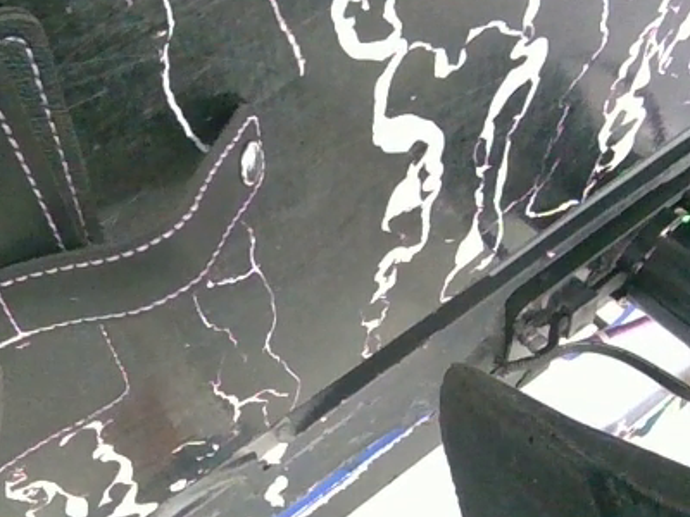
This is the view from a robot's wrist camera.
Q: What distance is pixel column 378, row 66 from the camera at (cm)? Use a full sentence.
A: The z-distance from the camera to pixel column 378, row 66 is 18.5 cm.
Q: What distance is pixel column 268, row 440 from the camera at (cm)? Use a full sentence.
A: The z-distance from the camera to pixel column 268, row 440 is 28.9 cm.
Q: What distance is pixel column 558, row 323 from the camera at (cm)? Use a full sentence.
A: The z-distance from the camera to pixel column 558, row 323 is 39.3 cm.
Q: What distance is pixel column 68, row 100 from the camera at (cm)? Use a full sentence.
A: The z-distance from the camera to pixel column 68, row 100 is 13.2 cm.
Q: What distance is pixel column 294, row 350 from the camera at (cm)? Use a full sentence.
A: The z-distance from the camera to pixel column 294, row 350 is 24.9 cm.
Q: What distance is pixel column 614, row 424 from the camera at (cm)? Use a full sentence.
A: The z-distance from the camera to pixel column 614, row 424 is 73.3 cm.
